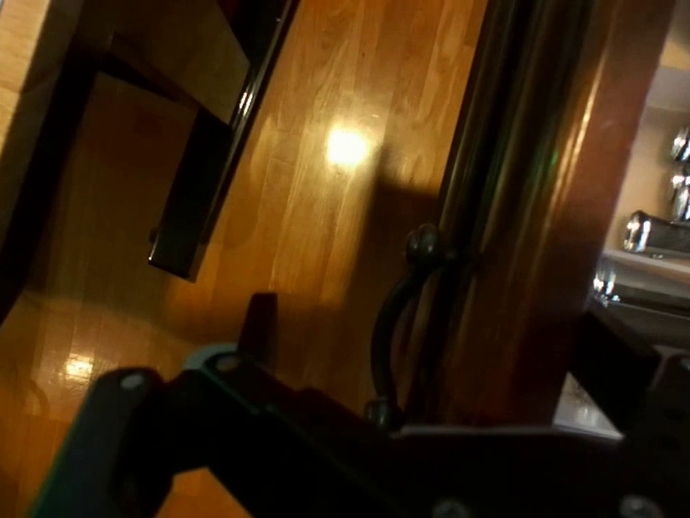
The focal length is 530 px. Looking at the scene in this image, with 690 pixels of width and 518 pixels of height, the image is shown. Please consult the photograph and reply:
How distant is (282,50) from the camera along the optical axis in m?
0.961

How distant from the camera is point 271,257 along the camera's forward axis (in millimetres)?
1004

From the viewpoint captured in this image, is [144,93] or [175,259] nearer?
[175,259]

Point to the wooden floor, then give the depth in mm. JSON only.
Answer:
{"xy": [313, 237], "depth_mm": 1003}

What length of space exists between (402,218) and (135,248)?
20.19 inches

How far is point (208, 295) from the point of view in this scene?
100.6 cm

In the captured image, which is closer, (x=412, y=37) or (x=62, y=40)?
(x=62, y=40)

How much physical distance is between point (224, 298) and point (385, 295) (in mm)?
311

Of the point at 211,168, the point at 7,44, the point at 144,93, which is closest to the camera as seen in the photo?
the point at 7,44

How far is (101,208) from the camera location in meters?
0.977

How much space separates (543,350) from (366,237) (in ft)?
2.836

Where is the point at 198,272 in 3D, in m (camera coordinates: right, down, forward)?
(-0.282, 0.026, 1.000)

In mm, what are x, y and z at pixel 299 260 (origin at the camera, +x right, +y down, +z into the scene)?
(-88, 4, 1006)

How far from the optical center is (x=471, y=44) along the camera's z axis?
974 mm

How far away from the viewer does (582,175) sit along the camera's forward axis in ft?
0.452

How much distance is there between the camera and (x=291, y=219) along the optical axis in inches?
39.26

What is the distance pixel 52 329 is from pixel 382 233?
66.6cm

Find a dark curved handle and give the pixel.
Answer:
(385, 331)

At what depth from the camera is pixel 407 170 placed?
99.7 cm
